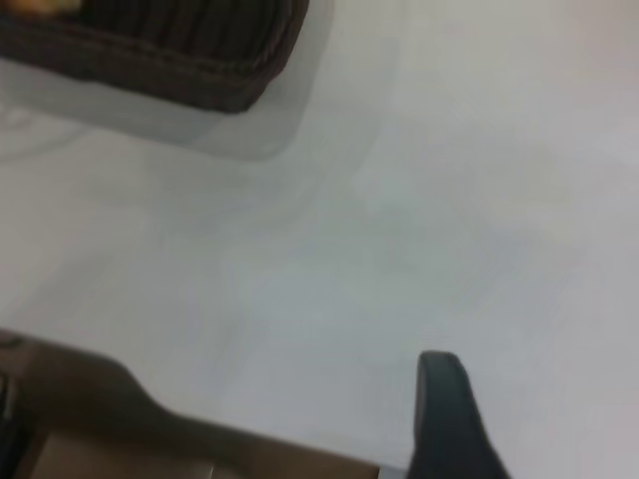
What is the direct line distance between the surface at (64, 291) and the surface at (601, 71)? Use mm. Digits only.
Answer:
469
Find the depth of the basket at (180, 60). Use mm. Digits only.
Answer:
400
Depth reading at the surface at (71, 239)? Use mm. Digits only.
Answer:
452
